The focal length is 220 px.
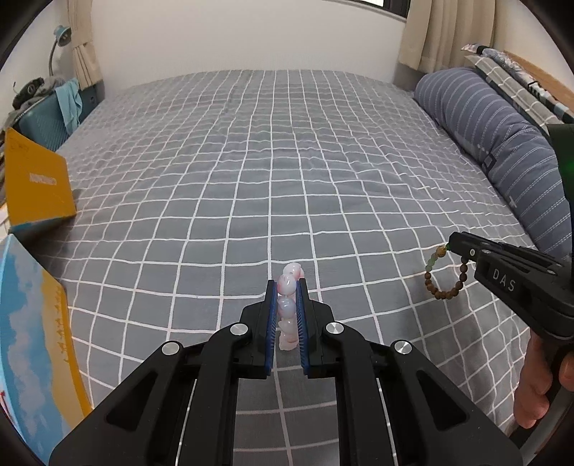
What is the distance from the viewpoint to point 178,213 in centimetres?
27.1

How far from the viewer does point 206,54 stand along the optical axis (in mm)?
655

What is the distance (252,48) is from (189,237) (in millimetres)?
885

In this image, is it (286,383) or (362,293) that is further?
(362,293)

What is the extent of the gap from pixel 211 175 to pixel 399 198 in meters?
0.311

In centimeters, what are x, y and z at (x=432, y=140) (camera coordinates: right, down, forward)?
(46.5, -30.0, 53.4)

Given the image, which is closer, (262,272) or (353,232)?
(262,272)

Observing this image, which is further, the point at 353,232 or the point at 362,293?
the point at 353,232

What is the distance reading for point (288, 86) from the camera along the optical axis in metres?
0.643

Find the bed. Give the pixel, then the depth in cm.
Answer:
[251,179], 33.1 cm

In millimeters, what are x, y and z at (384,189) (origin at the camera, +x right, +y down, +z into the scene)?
(166, -78, 340)

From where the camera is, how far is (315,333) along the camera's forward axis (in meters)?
0.074

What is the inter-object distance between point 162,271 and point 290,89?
27.32 inches

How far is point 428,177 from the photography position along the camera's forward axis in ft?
1.267

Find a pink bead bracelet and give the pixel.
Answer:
(287, 308)

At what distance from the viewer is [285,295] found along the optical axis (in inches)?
4.59

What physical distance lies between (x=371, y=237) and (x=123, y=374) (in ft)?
1.034

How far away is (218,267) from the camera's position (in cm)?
22.3

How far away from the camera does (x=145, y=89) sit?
0.638 metres
